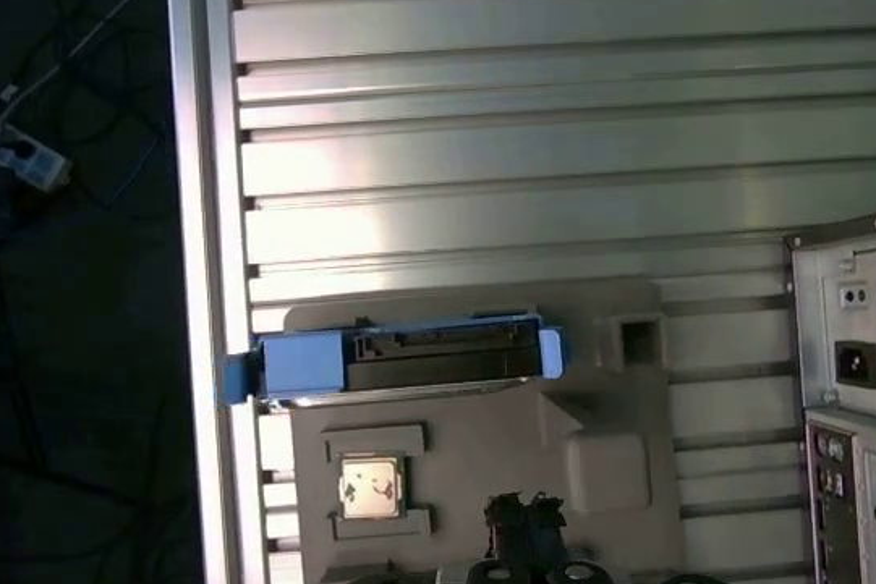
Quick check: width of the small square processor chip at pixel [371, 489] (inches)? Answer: About 1.4in, judging by the image.
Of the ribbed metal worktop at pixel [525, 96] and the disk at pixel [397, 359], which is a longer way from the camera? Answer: The ribbed metal worktop.
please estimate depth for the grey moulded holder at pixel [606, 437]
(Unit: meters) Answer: Maybe 0.231m.
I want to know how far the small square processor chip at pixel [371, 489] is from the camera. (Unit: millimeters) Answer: Maybe 350mm.
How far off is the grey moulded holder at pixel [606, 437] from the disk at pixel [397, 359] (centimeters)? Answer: 8.1cm or so.
